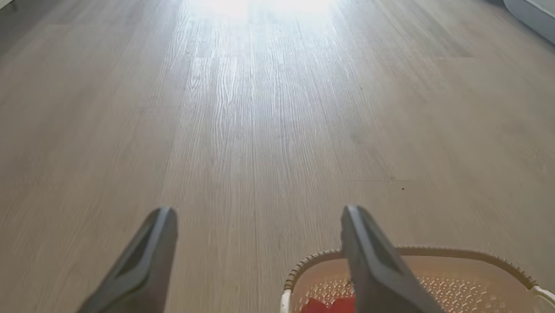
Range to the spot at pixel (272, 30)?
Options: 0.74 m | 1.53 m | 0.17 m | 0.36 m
1.53 m
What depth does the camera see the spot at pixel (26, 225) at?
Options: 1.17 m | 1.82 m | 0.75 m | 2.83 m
0.75 m
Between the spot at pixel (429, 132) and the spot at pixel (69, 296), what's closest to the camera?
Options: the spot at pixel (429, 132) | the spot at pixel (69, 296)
the spot at pixel (69, 296)
